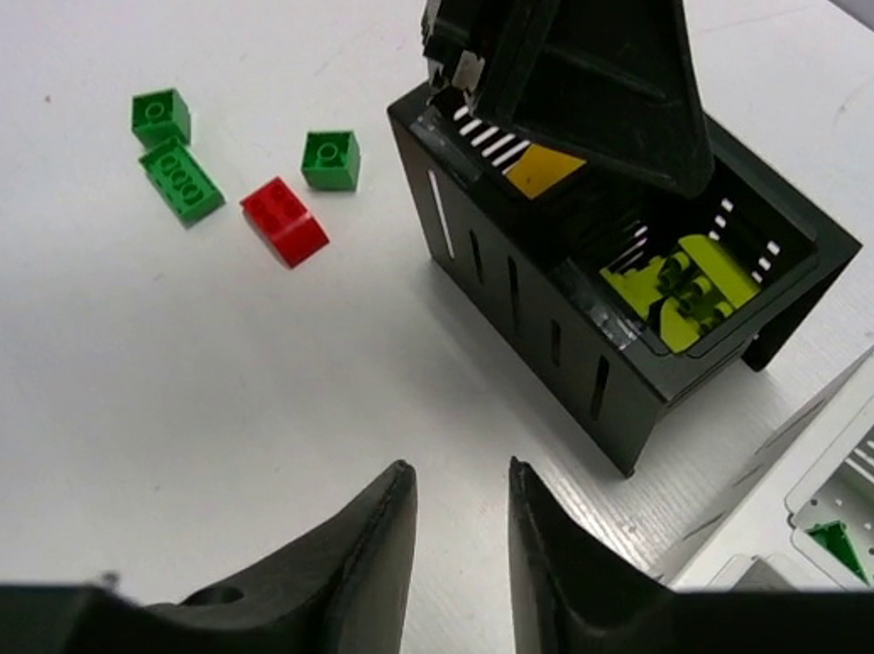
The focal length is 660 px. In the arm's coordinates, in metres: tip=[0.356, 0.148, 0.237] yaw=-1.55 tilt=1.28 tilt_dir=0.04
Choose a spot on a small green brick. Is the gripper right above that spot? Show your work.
Small green brick: pixel (174, 173)
Spot straight below the gripper: (504, 592)
Offset right in the picture ≈ -0.227 m
Offset up in the picture ≈ 0.276 m
Picture right, in the arm's axes = (cos(yaw), sin(yaw)) = (cos(-1.55), sin(-1.55)) = (0.021, -1.000)
Picture up, in the arm's axes = (-sin(yaw), cos(yaw)) = (1.000, 0.021)
Move = offset right × picture right + offset up × picture up = -0.227 × (0.021, -1.000) + 0.276 × (1.000, 0.021) = (0.271, 0.233) m
Target = tip + move = (0.356, 0.148) + (0.271, 0.233) = (0.627, 0.381) m
Length of the move = √(0.271² + 0.233²) = 0.357 m
Lined up (within 0.02 m)? 0.357 ≥ 0.02, so no
